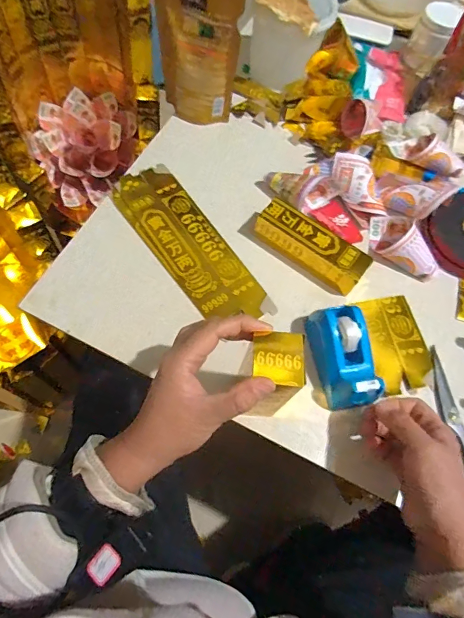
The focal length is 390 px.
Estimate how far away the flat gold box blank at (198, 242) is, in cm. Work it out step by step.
Edges: (139, 171), (257, 318)
True size ≈ 25.0 cm
Size in the image = √((257 - 139)² + (318 - 171)²) = 189 px
Distance from the camera = focal length × true size / size in the image = 390 × 25.0 / 189 = 51.6 cm
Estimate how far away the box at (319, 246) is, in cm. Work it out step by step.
Edges: (260, 212), (359, 280)
True size ≈ 15.7 cm
Size in the image = √((359 - 260)² + (280 - 212)²) = 120 px
Distance from the camera = focal length × true size / size in the image = 390 × 15.7 / 120 = 51.0 cm
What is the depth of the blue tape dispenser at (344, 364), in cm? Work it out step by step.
Edges: (328, 308), (358, 407)
True size ≈ 11.8 cm
Size in the image = √((358 - 328)² + (407 - 308)²) = 103 px
Distance from the camera = focal length × true size / size in the image = 390 × 11.8 / 103 = 44.7 cm
